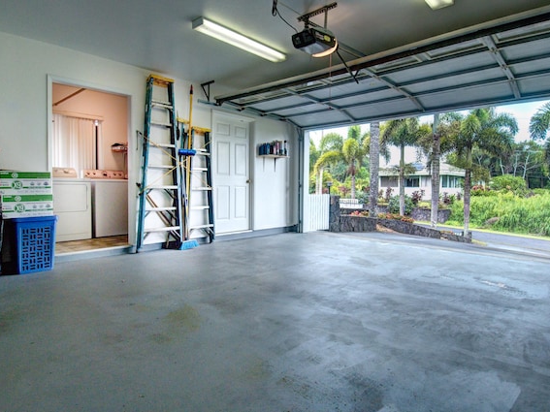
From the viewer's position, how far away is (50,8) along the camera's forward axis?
3813 millimetres

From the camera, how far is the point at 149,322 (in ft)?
9.00

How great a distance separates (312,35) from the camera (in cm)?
354

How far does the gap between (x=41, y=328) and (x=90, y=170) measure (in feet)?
17.2

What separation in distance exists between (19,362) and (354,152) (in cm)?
1659

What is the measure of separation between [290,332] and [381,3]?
351 centimetres

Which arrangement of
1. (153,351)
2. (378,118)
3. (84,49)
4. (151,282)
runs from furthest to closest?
(378,118)
(84,49)
(151,282)
(153,351)

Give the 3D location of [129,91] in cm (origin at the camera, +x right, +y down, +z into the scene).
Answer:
(-250, -197, 570)

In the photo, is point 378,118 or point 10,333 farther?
point 378,118

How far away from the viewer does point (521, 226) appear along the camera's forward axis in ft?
38.7

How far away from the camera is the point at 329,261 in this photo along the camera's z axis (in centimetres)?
522

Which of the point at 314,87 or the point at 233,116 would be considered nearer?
the point at 314,87

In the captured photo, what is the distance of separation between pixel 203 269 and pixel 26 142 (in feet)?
9.99

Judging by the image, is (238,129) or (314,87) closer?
(314,87)

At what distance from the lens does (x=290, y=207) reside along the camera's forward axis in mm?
8755

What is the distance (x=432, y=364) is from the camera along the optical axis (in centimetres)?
211

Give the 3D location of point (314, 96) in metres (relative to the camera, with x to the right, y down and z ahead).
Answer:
(0.77, -2.11, 6.36)

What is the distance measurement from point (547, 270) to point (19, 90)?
7825mm

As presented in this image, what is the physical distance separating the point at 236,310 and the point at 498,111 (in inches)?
536

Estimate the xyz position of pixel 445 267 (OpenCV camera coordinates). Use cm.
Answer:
(253, 90, 488)

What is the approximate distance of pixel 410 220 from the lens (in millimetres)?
13764

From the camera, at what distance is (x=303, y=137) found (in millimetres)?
8776

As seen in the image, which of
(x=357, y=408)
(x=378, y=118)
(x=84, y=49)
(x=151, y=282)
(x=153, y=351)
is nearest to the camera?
(x=357, y=408)
